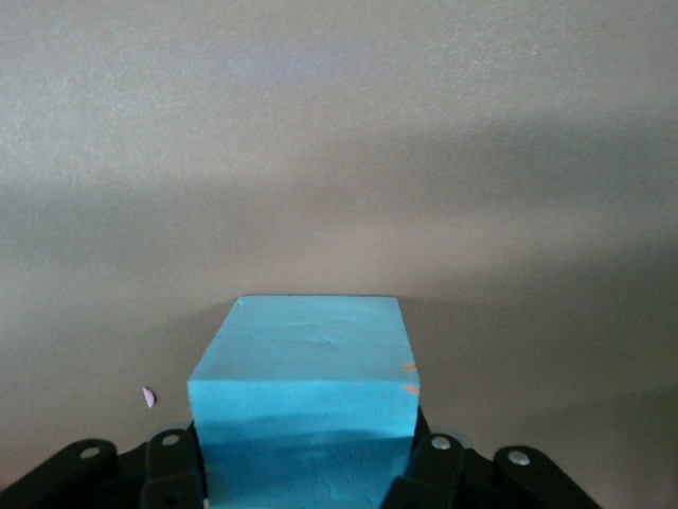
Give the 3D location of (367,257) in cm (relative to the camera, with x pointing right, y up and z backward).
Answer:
(0.9, 0.1, -15.6)

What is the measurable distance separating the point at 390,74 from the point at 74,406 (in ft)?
0.60

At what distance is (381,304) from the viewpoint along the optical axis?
0.15 meters

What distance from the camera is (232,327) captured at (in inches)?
5.11

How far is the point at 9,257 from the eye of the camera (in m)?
0.15

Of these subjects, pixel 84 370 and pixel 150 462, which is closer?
pixel 150 462

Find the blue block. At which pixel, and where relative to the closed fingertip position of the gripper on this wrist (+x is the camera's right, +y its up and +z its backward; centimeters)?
[307, 391], offset (0.2, 2.9, 6.0)

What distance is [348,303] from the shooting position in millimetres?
149

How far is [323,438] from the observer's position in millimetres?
109

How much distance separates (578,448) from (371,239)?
135 millimetres

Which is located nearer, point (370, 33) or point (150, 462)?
point (150, 462)

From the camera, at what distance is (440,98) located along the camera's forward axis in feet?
0.46

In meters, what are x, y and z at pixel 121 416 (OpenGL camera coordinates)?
(-0.094, -0.067, -0.174)

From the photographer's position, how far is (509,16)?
13.5cm

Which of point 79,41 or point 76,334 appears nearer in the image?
point 79,41

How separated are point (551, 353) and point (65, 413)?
20.6cm

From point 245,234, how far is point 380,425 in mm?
83

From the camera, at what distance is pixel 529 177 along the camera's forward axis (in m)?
0.15
